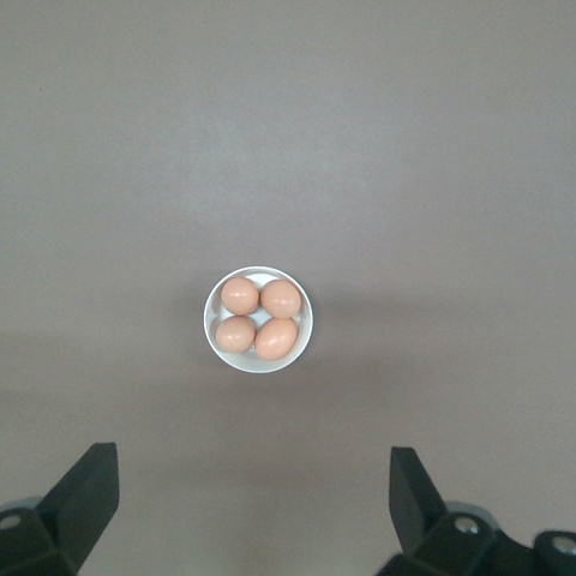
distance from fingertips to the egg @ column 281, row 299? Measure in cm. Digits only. 33.8
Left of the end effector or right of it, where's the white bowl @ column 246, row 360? left
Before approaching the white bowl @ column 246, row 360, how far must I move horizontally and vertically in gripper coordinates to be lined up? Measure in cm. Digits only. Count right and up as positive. -3.3, -6.0
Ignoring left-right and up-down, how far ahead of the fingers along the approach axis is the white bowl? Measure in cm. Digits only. 35.0
